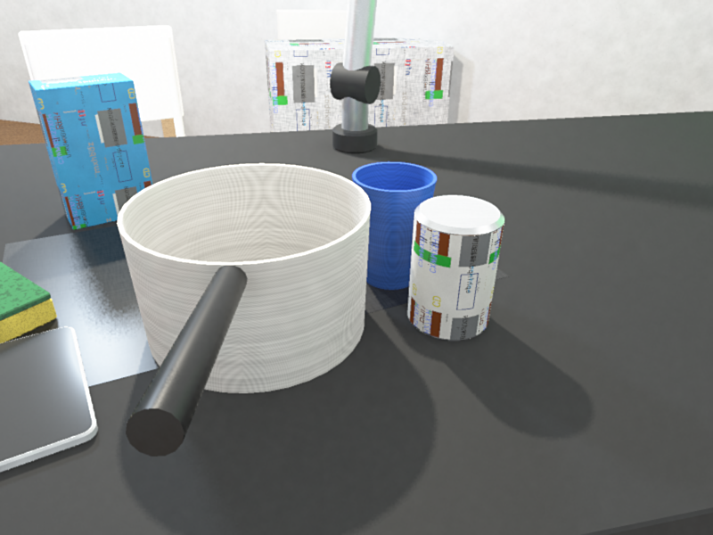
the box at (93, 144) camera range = 636mm
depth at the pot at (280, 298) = 384mm
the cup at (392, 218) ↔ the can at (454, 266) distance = 90mm
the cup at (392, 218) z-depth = 505mm
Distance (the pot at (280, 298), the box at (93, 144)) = 392mm
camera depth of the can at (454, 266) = 440mm
